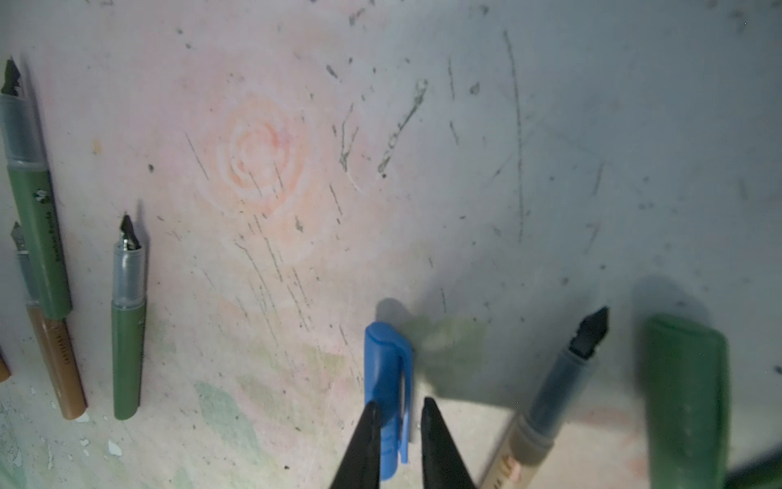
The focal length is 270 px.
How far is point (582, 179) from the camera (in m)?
0.07
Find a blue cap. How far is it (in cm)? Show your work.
Position in the image: (387, 347)
Edge pixels: (365, 401), (411, 401)
Span in pixels = 411 − 365 = 46 px
Actual span ≈ 1.7 cm
Depth = focal length × actual span / span in pixels = 270 × 1.7 / 46 = 10.0 cm
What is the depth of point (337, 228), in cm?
9.9
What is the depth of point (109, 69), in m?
0.11
